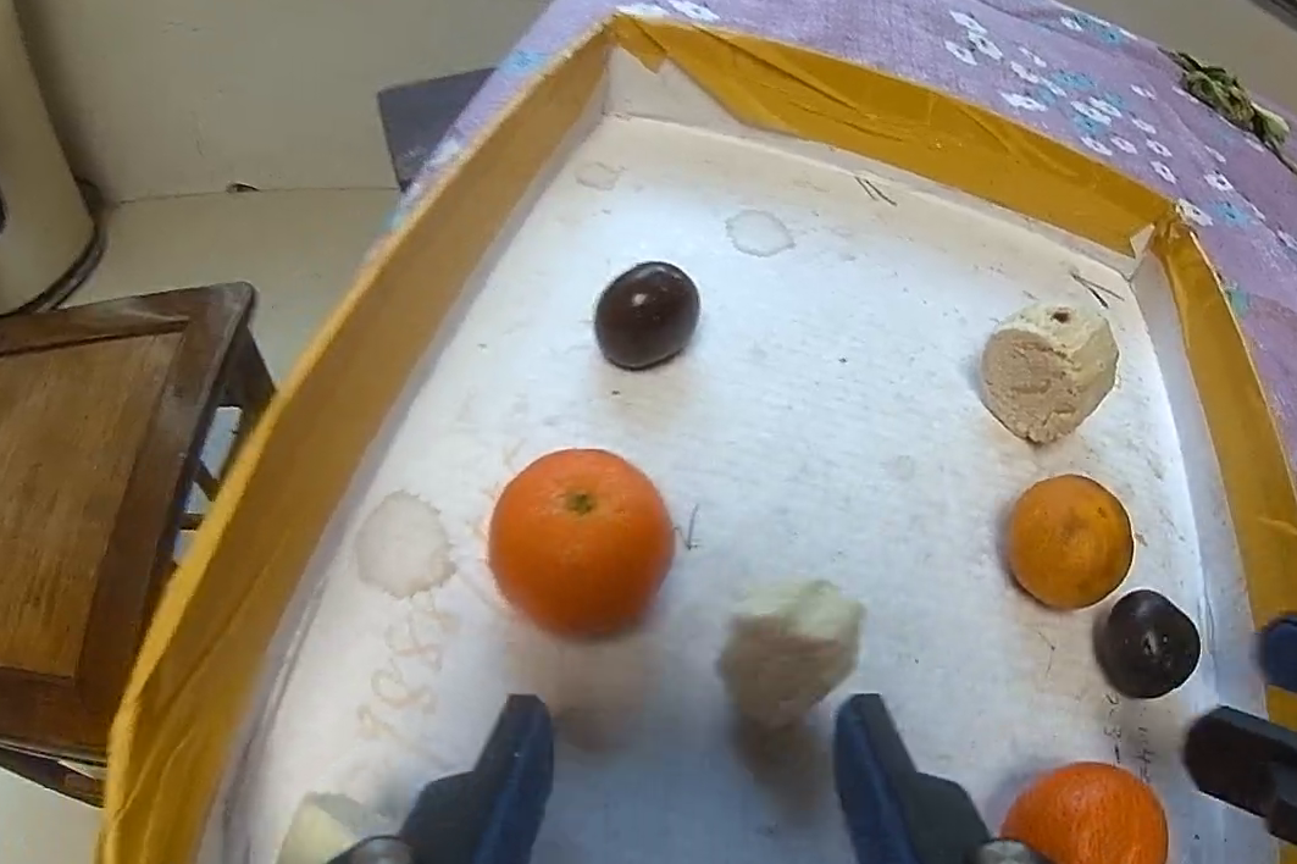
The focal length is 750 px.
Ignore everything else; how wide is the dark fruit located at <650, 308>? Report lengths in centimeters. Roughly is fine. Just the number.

3

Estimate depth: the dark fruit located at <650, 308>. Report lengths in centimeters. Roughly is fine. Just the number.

17

